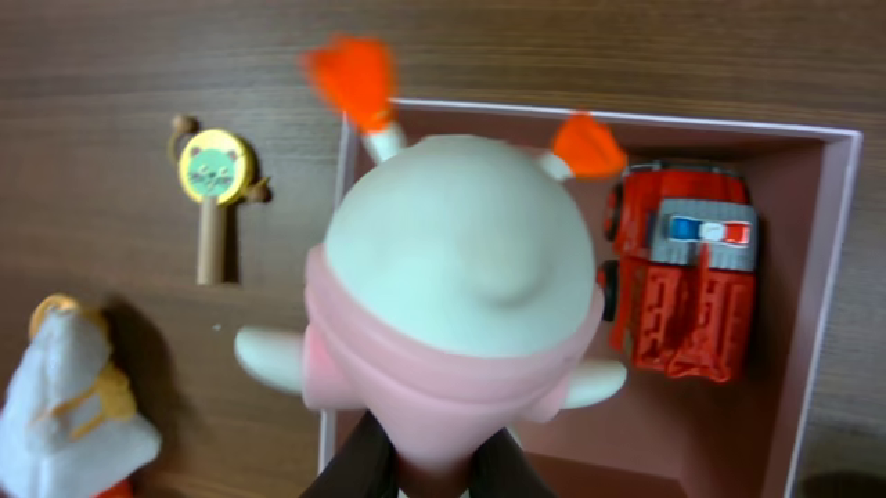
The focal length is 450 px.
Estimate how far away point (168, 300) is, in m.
0.32
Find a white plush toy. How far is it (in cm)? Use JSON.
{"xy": [78, 440], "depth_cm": 27.7}
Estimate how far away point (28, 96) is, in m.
0.33
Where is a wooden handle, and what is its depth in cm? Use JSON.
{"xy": [211, 249], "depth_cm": 29.2}
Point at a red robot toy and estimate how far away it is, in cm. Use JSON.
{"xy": [681, 215], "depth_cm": 19.1}
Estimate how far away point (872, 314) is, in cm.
24.0
